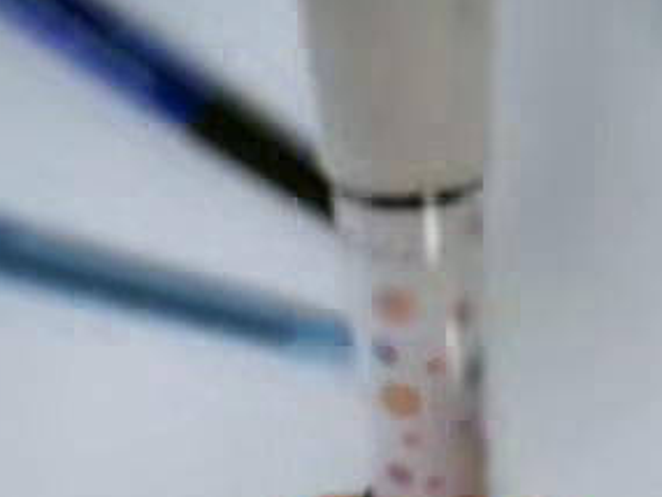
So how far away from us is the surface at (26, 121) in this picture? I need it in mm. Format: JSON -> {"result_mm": 163}
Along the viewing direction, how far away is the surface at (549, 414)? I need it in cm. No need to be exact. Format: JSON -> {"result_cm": 19}
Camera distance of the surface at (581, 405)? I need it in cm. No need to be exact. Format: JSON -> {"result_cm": 20}
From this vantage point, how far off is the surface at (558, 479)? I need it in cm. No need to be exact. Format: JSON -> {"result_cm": 19}
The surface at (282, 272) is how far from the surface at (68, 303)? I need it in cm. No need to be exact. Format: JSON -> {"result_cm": 4}
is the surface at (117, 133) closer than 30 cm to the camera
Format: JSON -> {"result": true}
